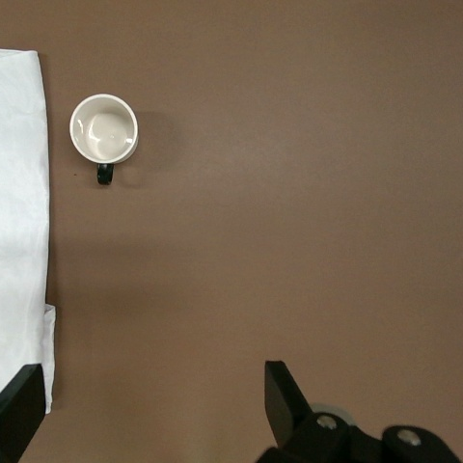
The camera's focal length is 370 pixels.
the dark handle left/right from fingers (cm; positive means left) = 9.6
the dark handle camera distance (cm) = 54.4
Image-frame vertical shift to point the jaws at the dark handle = up
